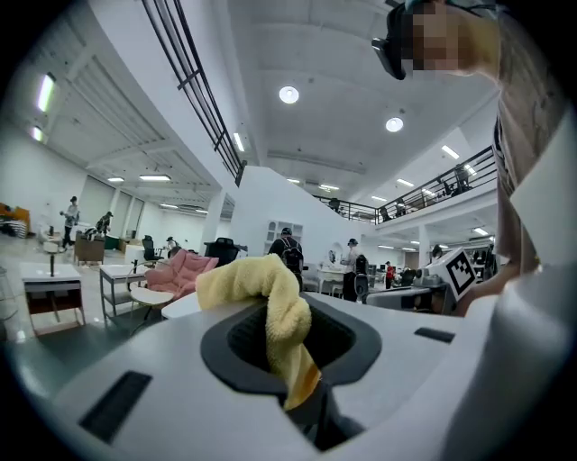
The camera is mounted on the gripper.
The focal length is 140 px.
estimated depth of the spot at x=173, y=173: 10 ft
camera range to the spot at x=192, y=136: 5 ft
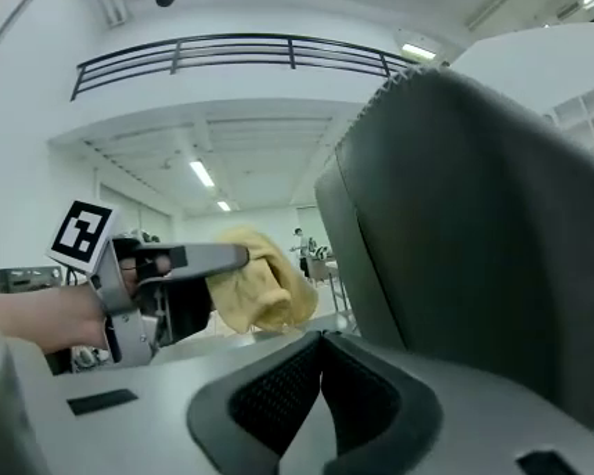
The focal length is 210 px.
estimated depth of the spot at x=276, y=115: 9 ft
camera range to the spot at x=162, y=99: 6 ft
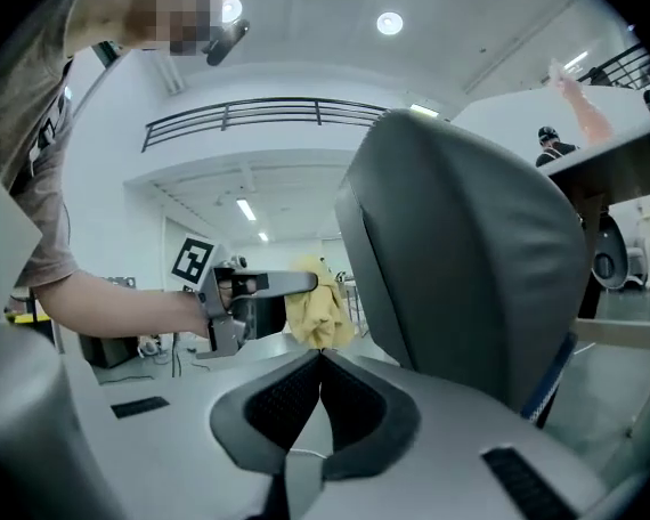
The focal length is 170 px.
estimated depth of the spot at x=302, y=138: 7 ft
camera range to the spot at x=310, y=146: 7 ft
